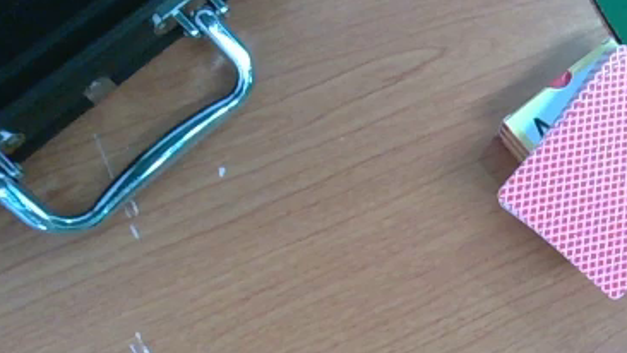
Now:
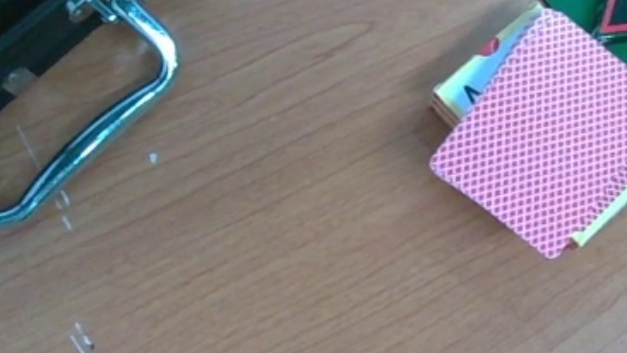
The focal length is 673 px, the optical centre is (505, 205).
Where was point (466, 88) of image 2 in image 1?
[536, 120]
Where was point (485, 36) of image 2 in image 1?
[557, 69]
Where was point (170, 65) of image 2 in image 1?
[245, 82]
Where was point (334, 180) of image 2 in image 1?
[398, 205]
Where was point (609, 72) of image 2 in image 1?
out of view
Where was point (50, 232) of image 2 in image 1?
[118, 239]
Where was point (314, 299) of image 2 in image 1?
[371, 323]
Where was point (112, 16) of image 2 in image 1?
[194, 30]
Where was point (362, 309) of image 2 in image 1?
[418, 336]
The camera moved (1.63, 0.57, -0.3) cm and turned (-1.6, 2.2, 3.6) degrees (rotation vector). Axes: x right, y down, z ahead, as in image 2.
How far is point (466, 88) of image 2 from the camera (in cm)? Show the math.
Match in image 1: (536, 120)
Lens distortion: small
Corrected for the turn = (536, 120) rotated by (1.6, -2.2, -3.6) degrees = (504, 100)
Disparity in x = 504 − 466 = 38 px
Pixels from centre = 504 − 505 = -1 px
Depth = (focal length × move right − pixels from centre × move ahead) ÷ disparity = (673 × 1.63 − (-1) × (-0.3)) ÷ 38 = (1096.99 − 0.3) ÷ 38 = 1096.69 ÷ 38 = 28.9 cm
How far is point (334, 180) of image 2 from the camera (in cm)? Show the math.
Match in image 1: (398, 205)
Lens distortion: small
Corrected for the turn = (398, 205) rotated by (1.6, -2.2, -3.6) degrees = (371, 194)
Disparity in x = 371 − 334 = 37 px
Pixels from centre = 371 − 505 = -134 px
Depth = (focal length × move right − pixels from centre × move ahead) ÷ disparity = (673 × 1.63 − (-134) × (-0.3)) ÷ 37 = (1096.99 − 40.2) ÷ 37 = 1056.79 ÷ 37 = 28.6 cm
